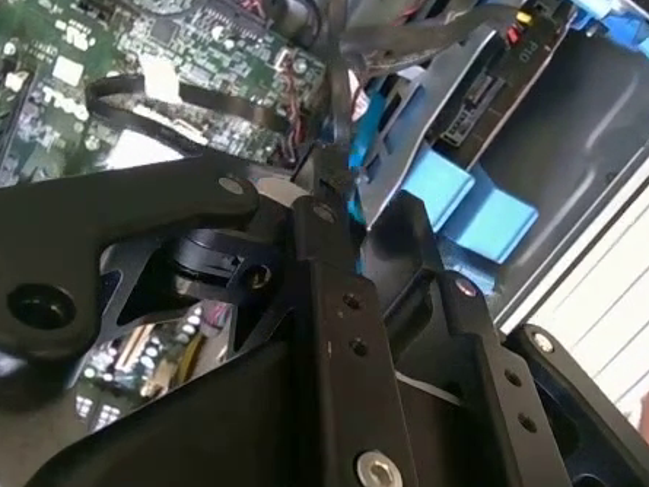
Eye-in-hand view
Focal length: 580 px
1. What depth does the camera see the spot at pixel [150, 12] at? A rough figure will do.
12 in
2. Is it the spot at pixel [482, 404] or the spot at pixel [169, 363] that's closer to the camera?
The spot at pixel [482, 404]
3. Checking: how far is the spot at pixel [566, 185] from the spot at pixel [72, 302]? A rough figure will do.
8 in
4. From the camera, how far is the spot at pixel [72, 302]? A rough figure will do.
3 in
